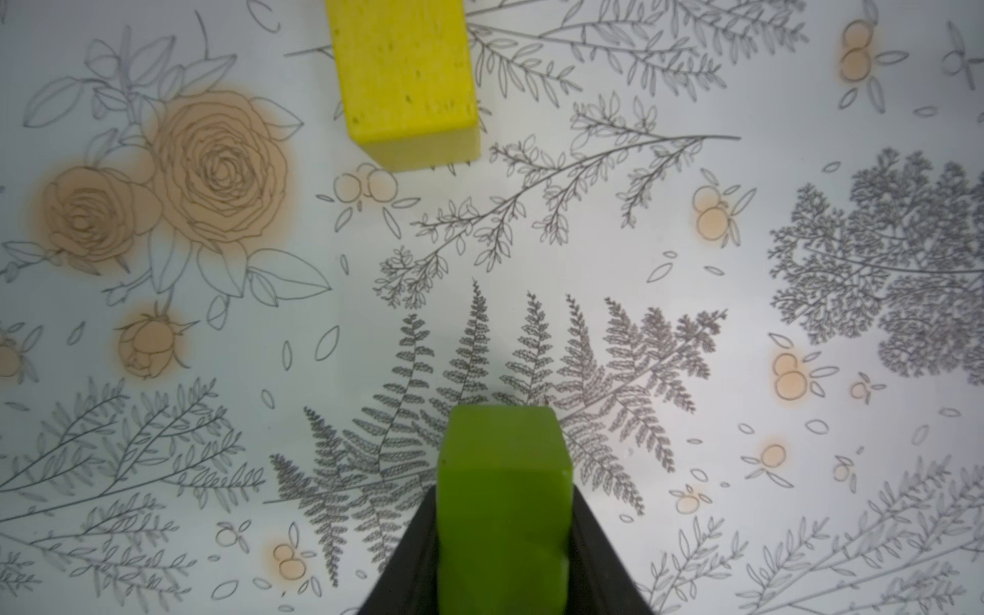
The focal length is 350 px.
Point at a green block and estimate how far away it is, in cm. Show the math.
Pixel: (504, 462)
Opposite edges: (436, 510), (571, 510)
Span in pixels = 571 - 436 = 135 px
True span ≈ 2.9 cm
Depth = focal length · true span / span in pixels = 350 · 2.9 / 135 = 7.5 cm
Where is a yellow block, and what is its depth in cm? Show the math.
Pixel: (397, 41)
Opposite edges: (341, 88), (470, 70)
Span in pixels = √((470 - 341)² + (88 - 70)²) = 130 px
True span ≈ 2.9 cm
Depth = focal length · true span / span in pixels = 350 · 2.9 / 130 = 7.8 cm
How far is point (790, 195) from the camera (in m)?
0.111
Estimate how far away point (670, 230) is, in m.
0.111
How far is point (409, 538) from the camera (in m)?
0.075
